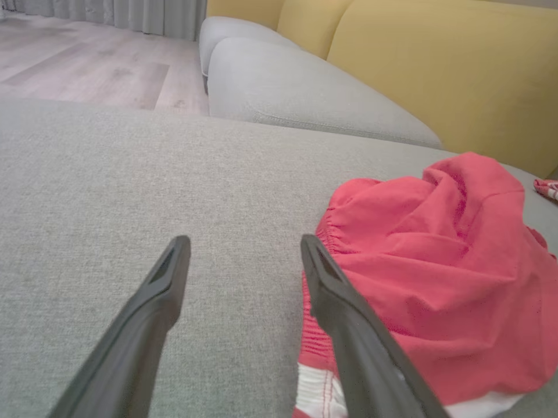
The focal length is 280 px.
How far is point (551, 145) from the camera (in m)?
0.68
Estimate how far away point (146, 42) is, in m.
2.66
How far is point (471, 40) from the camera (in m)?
0.72
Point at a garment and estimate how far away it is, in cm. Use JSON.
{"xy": [440, 290], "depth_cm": 15.6}
